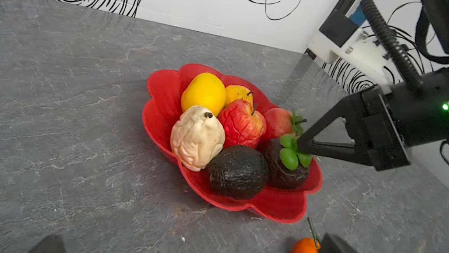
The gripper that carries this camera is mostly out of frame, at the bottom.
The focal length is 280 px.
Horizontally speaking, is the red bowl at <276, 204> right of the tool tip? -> yes
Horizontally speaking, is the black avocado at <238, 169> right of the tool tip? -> yes
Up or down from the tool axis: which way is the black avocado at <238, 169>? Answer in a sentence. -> To aim directly at the black avocado at <238, 169>, the end effector must shift, in its own frame, down.
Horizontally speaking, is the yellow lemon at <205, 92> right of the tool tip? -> yes
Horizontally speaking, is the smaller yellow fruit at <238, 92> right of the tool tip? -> yes
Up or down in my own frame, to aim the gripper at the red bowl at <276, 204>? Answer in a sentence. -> To aim directly at the red bowl at <276, 204>, the end effector must shift, in its own frame, down.
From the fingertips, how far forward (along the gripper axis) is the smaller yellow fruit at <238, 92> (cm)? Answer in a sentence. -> In the gripper's forward direction, the gap from the tips to the smaller yellow fruit at <238, 92> measures 31.5 centimetres.
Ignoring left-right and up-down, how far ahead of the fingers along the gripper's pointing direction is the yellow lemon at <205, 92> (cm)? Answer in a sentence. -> Looking down the gripper's axis, the fingertips are behind the yellow lemon at <205, 92> by 27.8 centimetres.
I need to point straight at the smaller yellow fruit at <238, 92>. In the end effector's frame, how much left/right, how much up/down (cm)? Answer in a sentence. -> The in-plane displacement from the gripper axis to the smaller yellow fruit at <238, 92> amounts to 7.4 centimetres right and 10.7 centimetres down.
